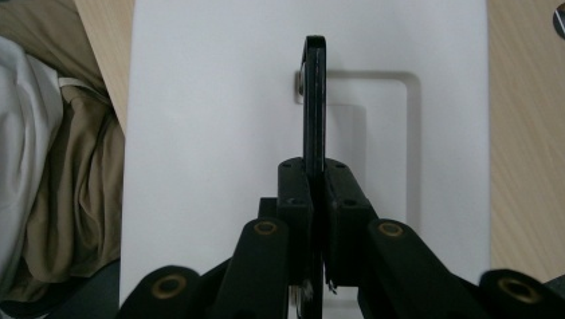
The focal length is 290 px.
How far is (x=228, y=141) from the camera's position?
5.16 inches

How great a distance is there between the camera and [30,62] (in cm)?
37.3

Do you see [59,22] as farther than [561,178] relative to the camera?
Yes

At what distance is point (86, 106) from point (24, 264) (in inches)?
8.32

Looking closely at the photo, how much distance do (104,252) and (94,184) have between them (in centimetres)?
9.7

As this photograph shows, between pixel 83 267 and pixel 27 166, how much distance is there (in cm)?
15.6

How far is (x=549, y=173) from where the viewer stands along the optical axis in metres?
0.324

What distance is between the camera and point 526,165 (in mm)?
324

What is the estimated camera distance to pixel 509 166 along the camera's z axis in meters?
0.323

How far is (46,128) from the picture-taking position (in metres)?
0.353

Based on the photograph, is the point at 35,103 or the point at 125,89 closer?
the point at 125,89

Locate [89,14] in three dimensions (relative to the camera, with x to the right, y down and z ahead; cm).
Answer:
(-21.1, -15.9, 31.5)

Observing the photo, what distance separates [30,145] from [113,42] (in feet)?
0.527

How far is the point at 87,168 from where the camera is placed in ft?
1.263

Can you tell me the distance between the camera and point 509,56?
0.331m

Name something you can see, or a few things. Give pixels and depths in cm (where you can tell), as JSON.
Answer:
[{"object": "lid", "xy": [212, 133], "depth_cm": 13.2}, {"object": "thin black handle", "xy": [314, 93]}]

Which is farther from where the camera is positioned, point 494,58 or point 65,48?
point 65,48

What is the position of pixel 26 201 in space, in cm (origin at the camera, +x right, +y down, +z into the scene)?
(-30.0, 5.0, 33.8)
